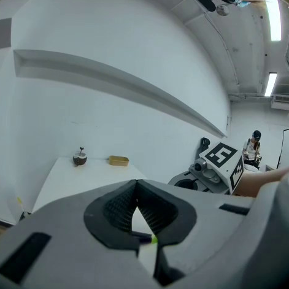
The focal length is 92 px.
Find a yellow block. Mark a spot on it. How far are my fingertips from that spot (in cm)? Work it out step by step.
Where the fingertips would meet: pixel (141, 176), depth: about 11.0 cm
Yellow block: pixel (118, 160), depth: about 81.6 cm
Forward = object depth - fingertip depth = 81.6 - 11.0 = 70.6 cm
Right of the fingertips: about -16.4 cm
Down from the fingertips: about 18.7 cm
Distance = sqrt(forward^2 + right^2 + down^2) = sqrt(70.6^2 + (-16.4)^2 + 18.7^2) = 74.9 cm
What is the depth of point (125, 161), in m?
0.778
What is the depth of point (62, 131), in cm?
61.5
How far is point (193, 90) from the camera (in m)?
1.149
